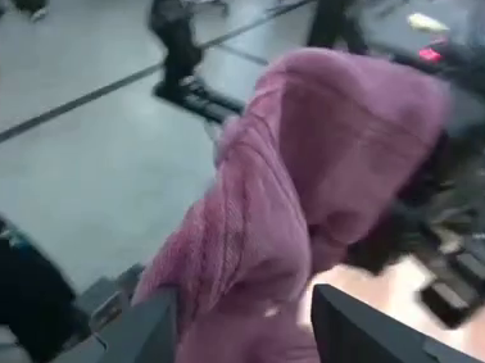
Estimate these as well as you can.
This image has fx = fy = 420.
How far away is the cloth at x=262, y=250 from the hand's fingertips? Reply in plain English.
2 cm away.
